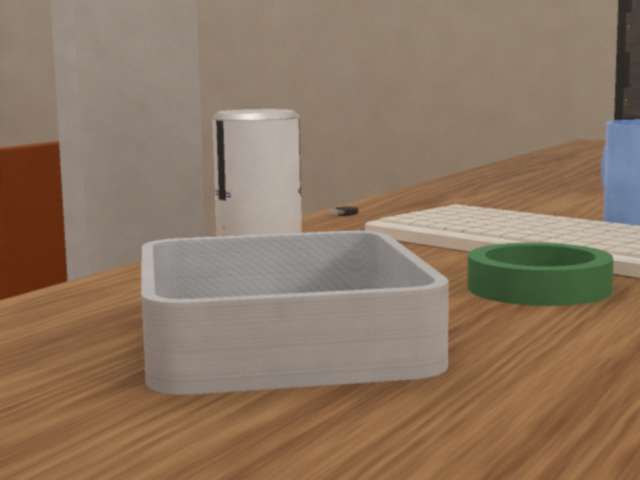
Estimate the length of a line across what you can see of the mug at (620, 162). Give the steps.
True size ≈ 8.9 cm
Opposite edges: (620, 120), (620, 223)
Size in pixels = 223 - 120 = 103 px
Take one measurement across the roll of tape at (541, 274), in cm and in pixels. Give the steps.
True size ≈ 9.6 cm
Opposite edges: (468, 274), (612, 274)
Size in pixels = 612 - 468 = 144 px
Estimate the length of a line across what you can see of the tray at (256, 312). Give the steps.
True size ≈ 15.5 cm
Opposite edges: (143, 318), (447, 304)
Size in pixels = √((447 - 143)² + (318 - 304)²) = 304 px
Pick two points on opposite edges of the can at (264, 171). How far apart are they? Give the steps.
True size ≈ 6.4 cm
Opposite edges: (214, 173), (299, 170)
Size in pixels = √((299 - 214)² + (173 - 170)²) = 85 px
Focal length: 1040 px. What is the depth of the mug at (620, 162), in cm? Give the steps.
Depth = focal length × true size / size in pixels = 1040 × 8.9 / 103 = 89.9 cm
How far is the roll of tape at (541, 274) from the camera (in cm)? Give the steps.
Depth = focal length × true size / size in pixels = 1040 × 9.6 / 144 = 69.3 cm
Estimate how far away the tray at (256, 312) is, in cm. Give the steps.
Depth = focal length × true size / size in pixels = 1040 × 15.5 / 304 = 53.0 cm
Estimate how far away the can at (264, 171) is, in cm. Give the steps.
Depth = focal length × true size / size in pixels = 1040 × 6.4 / 85 = 78.3 cm
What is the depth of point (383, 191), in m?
4.53
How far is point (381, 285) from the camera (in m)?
0.68
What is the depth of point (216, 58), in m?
4.23
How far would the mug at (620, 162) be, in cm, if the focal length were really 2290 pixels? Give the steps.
Depth = focal length × true size / size in pixels = 2290 × 8.9 / 103 = 197.9 cm
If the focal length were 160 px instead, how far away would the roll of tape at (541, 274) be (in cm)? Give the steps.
Depth = focal length × true size / size in pixels = 160 × 9.6 / 144 = 10.7 cm
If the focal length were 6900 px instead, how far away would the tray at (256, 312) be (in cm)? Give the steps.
Depth = focal length × true size / size in pixels = 6900 × 15.5 / 304 = 351.8 cm
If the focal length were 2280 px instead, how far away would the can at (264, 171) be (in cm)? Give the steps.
Depth = focal length × true size / size in pixels = 2280 × 6.4 / 85 = 171.7 cm
